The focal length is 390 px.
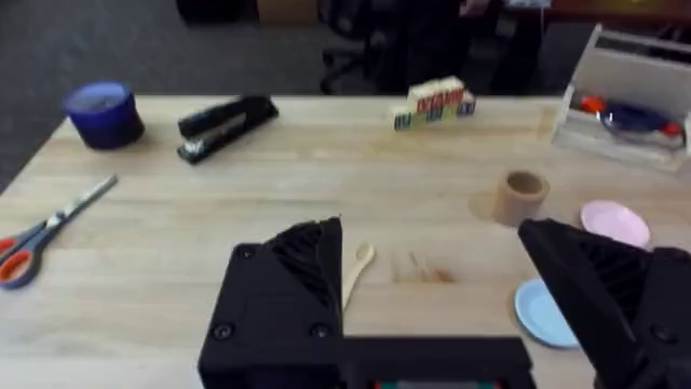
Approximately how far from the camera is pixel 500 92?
5.652 feet

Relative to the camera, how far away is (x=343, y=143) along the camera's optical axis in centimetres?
64.6

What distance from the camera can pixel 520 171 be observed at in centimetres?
51.1

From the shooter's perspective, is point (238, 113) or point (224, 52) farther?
point (224, 52)

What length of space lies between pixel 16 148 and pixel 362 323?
7.818 feet

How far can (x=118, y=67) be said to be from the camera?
103.00 inches

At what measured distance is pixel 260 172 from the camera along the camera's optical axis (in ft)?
1.957

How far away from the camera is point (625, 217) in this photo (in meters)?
0.519

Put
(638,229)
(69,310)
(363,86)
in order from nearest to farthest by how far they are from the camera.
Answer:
1. (69,310)
2. (638,229)
3. (363,86)

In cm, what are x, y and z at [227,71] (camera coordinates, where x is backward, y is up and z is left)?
(-255.7, 82.2, 74.8)

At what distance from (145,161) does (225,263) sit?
0.251 meters

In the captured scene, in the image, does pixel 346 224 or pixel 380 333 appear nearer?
pixel 380 333

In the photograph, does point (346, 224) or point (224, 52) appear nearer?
point (346, 224)

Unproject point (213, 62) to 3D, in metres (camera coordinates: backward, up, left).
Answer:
(-2.655, 0.919, 0.872)

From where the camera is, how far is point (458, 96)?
66.8cm

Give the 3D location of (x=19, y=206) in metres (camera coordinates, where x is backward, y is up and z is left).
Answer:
(-0.549, -0.012, 0.451)

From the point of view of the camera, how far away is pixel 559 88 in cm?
226.1

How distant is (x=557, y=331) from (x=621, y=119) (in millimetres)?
383

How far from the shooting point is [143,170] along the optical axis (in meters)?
0.601

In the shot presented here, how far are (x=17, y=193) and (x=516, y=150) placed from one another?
29.64 inches

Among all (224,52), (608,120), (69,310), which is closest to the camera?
(69,310)

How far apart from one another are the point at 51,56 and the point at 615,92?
10.937 ft

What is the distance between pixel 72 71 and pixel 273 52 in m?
1.312
